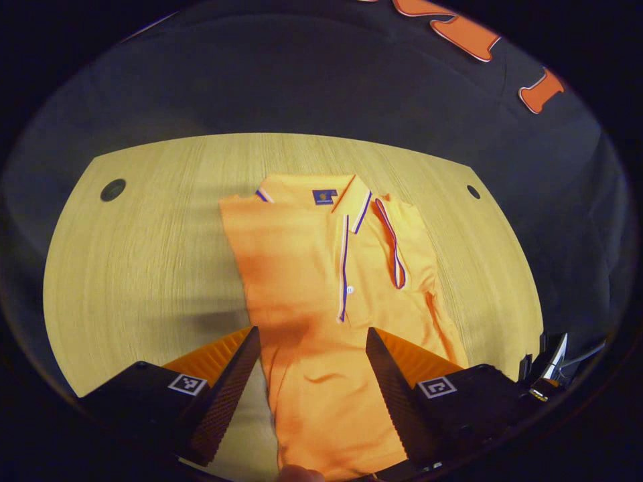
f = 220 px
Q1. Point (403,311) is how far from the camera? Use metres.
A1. 0.252

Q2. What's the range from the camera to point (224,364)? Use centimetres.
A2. 8.9

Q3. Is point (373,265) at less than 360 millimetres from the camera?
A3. yep

